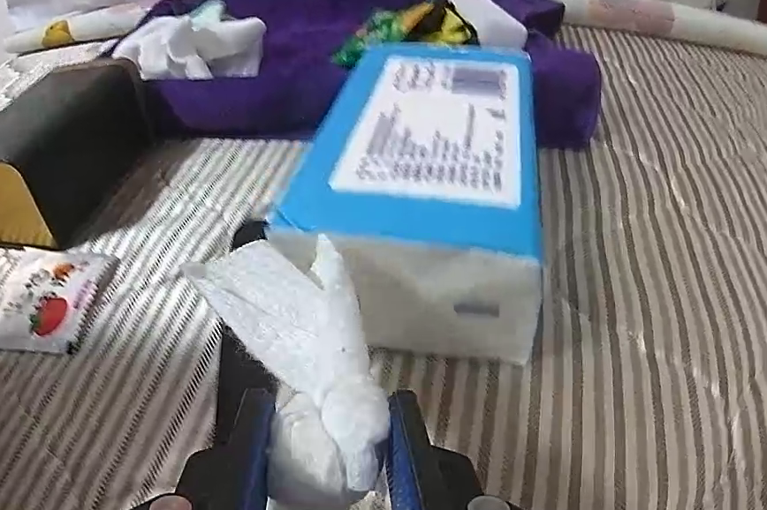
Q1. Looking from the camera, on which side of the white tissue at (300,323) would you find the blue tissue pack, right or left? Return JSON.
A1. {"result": "right"}

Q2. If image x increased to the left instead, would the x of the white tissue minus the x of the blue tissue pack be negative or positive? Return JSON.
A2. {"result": "positive"}

